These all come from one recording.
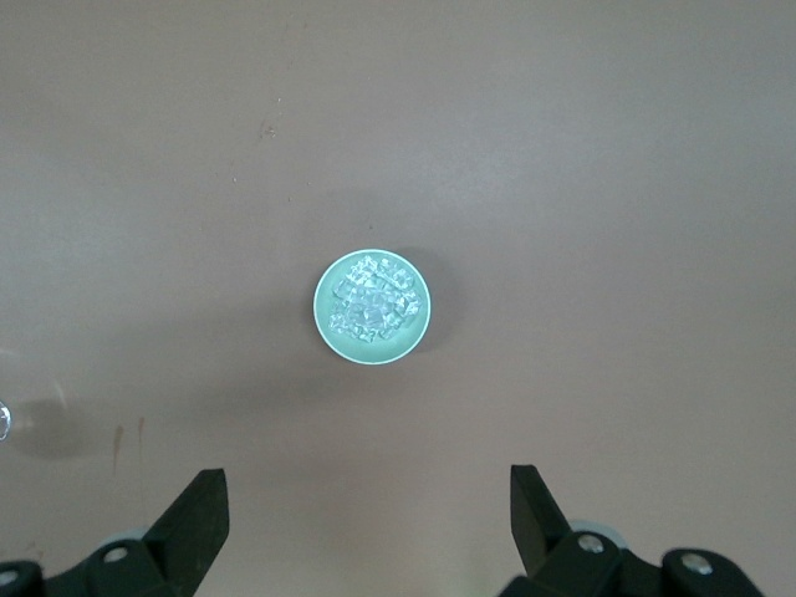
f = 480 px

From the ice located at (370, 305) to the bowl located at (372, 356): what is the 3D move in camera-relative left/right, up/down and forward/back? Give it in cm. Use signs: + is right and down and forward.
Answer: [0.3, 6.1, -0.5]
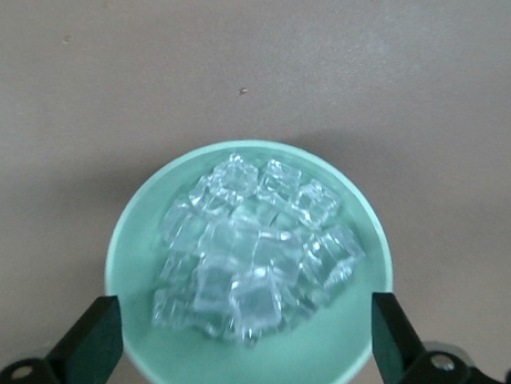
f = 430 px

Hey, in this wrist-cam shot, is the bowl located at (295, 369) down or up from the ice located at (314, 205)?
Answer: down
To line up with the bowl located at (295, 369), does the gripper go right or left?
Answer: right
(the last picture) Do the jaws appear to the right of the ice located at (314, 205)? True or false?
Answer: false
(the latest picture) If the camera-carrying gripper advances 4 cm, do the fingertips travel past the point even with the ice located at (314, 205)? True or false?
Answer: false
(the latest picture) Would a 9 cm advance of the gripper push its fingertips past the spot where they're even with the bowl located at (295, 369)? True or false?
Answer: true
